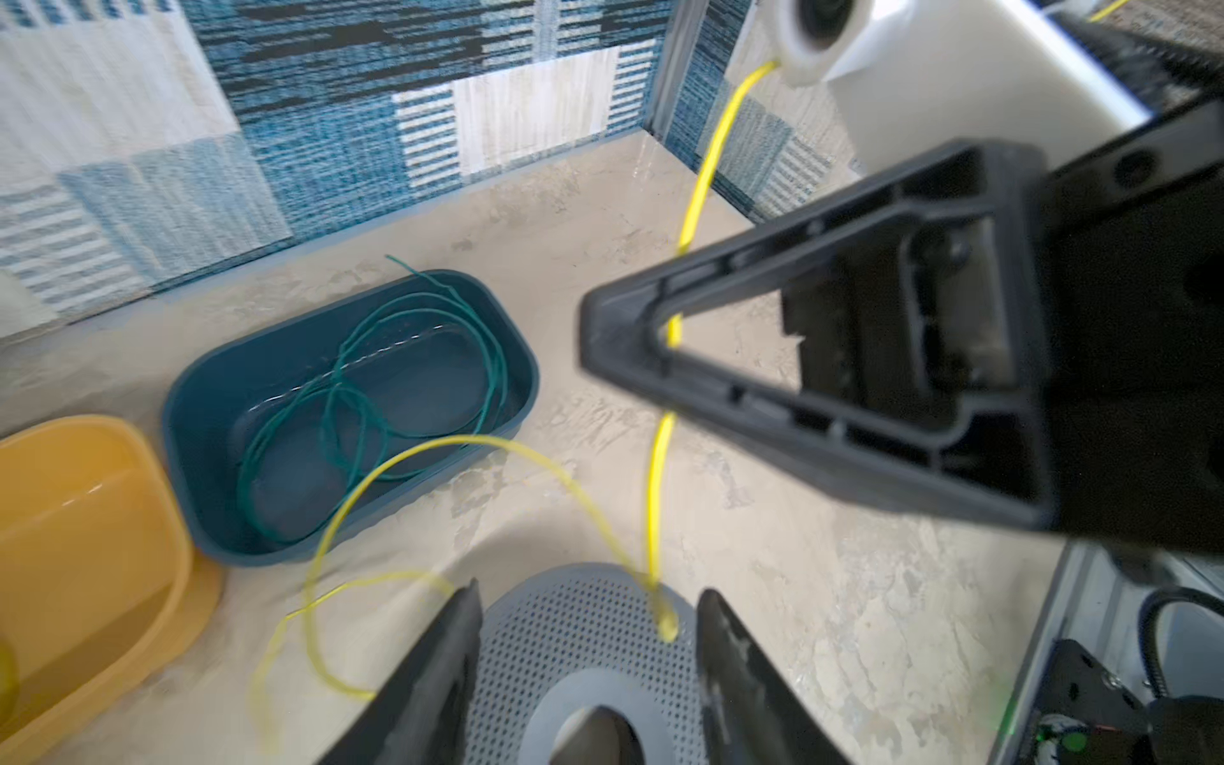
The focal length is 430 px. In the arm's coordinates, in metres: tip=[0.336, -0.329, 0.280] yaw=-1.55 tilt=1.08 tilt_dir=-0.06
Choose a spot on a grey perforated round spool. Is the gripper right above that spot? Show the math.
Grey perforated round spool: at (575, 651)
Spot straight below the gripper: (533, 663)
Gap right in the picture: about 0.025 m
Gap up in the picture: about 0.005 m
Picture right, in the arm's axes = (cos(yaw), sin(yaw)) = (cos(-1.55), sin(-1.55)) = (0.021, -1.000)
Picture up, in the arm's axes = (-sin(yaw), cos(yaw)) = (1.000, 0.021)
Move = gap right * picture right + gap up * picture up = 0.025 * (0.021, -1.000) + 0.005 * (1.000, 0.021) = (0.006, -0.025) m
Goal = tip + move = (0.336, -0.329) + (0.006, -0.025) = (0.342, -0.354) m
Distance to move = sqrt(0.006^2 + (-0.025)^2) = 0.026 m
Lined up (within 0.02 m)? 0.026 >= 0.02, so no
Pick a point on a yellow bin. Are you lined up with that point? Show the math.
Yellow bin: at (108, 582)
Spot straight below the gripper: (533, 663)
Gap right in the picture: about -0.284 m
Gap up in the picture: about 0.044 m
Picture right, in the arm's axes = (cos(yaw), sin(yaw)) = (cos(-1.55), sin(-1.55)) = (0.021, -1.000)
Picture up, in the arm's axes = (-sin(yaw), cos(yaw)) = (1.000, 0.021)
Move = gap right * picture right + gap up * picture up = -0.284 * (0.021, -1.000) + 0.044 * (1.000, 0.021) = (0.038, 0.285) m
Goal = tip + move = (0.336, -0.329) + (0.038, 0.285) = (0.374, -0.044) m
Distance to move = sqrt(0.038^2 + 0.285^2) = 0.288 m
Lined up (within 0.02 m)? 0.288 >= 0.02, so no
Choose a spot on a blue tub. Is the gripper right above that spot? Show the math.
Blue tub: at (418, 373)
Spot straight below the gripper: (533, 663)
Gap right in the picture: about -0.119 m
Gap up in the picture: about 0.218 m
Picture right, in the arm's axes = (cos(yaw), sin(yaw)) = (cos(-1.55), sin(-1.55)) = (0.021, -1.000)
Picture up, in the arm's axes = (-sin(yaw), cos(yaw)) = (1.000, 0.021)
Move = gap right * picture right + gap up * picture up = -0.119 * (0.021, -1.000) + 0.218 * (1.000, 0.021) = (0.216, 0.124) m
Goal = tip + move = (0.336, -0.329) + (0.216, 0.124) = (0.552, -0.205) m
Distance to move = sqrt(0.216^2 + 0.124^2) = 0.249 m
Lined up (within 0.02 m)? 0.249 >= 0.02, so no
